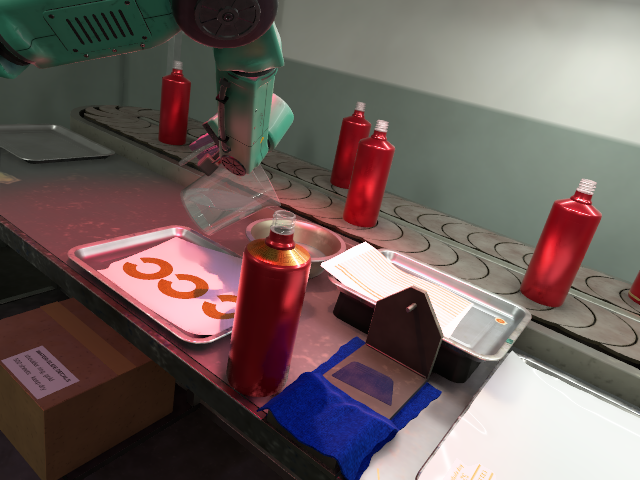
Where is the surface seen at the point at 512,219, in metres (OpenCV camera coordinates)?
(0.592, -0.063, 1.483)

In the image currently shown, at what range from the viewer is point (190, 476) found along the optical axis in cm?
136.7

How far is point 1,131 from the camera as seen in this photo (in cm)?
143.6

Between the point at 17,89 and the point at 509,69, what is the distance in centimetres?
200.6

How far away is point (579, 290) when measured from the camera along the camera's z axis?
40.29 inches

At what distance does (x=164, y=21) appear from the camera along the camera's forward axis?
410 mm

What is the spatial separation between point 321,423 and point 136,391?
0.777m

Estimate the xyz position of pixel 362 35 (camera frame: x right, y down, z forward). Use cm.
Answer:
(14.5, -69.9, 165.0)

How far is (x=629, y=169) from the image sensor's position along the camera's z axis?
4.199 feet

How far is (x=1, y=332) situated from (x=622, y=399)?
132.1 cm

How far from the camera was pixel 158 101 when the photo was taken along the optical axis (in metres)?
2.352

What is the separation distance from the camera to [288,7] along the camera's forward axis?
1.802 m

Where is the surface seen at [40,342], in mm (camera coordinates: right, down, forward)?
(-675, 248, 1166)

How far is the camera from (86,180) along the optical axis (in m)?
1.209

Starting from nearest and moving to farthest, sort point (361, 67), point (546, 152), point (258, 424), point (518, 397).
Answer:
point (258, 424), point (518, 397), point (546, 152), point (361, 67)

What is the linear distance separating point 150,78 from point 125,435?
1.745 m

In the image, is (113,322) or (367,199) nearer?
(113,322)

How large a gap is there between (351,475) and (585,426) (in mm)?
382

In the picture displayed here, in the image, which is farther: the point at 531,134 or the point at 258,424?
the point at 531,134

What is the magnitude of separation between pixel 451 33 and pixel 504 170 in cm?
44.9

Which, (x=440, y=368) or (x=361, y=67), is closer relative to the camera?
(x=440, y=368)

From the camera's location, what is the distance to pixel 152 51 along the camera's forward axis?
2.302 metres

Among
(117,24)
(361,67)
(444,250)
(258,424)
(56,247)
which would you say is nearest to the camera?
(117,24)
